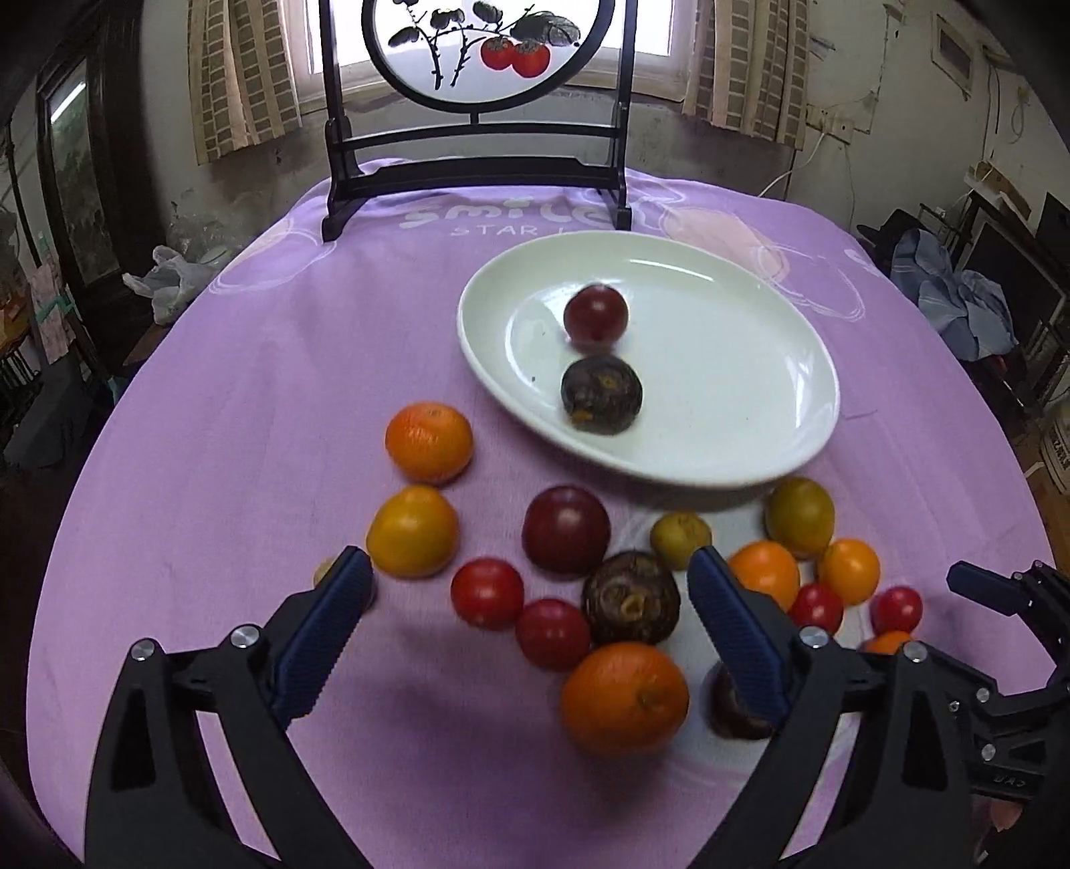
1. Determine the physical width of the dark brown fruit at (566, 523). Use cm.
~3.6 centimetres
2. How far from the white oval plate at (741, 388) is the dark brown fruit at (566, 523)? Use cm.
~16.4 centimetres
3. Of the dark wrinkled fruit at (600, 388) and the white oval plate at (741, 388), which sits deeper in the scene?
the white oval plate
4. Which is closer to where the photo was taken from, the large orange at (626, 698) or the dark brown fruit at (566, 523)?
the large orange
